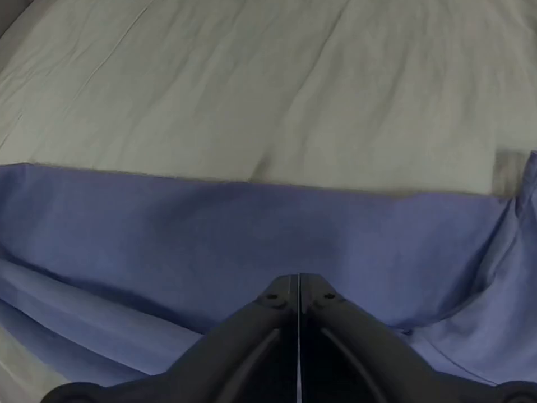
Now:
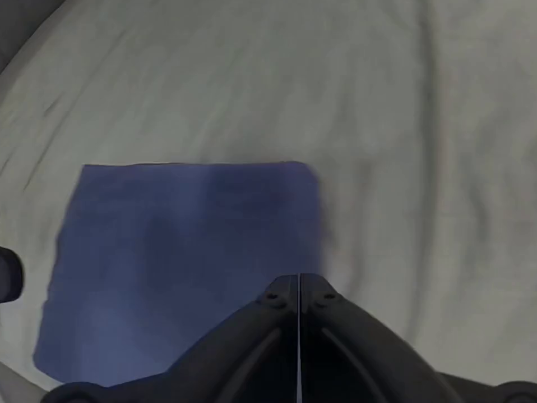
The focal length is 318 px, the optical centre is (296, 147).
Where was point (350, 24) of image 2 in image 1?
[459, 11]
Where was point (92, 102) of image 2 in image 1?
[136, 52]
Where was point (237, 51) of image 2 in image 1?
[331, 17]
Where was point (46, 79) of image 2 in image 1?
[76, 22]
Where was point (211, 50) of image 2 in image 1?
[296, 10]
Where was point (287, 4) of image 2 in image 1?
out of view
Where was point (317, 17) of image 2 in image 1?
out of view
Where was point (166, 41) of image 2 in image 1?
out of view
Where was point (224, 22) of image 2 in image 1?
out of view
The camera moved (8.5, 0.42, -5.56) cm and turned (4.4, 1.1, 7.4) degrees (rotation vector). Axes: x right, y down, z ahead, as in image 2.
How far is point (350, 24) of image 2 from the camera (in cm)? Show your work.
Same point in image 1: (459, 11)
Lens distortion: too large to triangulate
Depth by eye ≈ 36.0 cm
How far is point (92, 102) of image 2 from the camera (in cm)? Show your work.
Same point in image 1: (136, 52)
Lens distortion: too large to triangulate
Depth by eye ≈ 38.6 cm
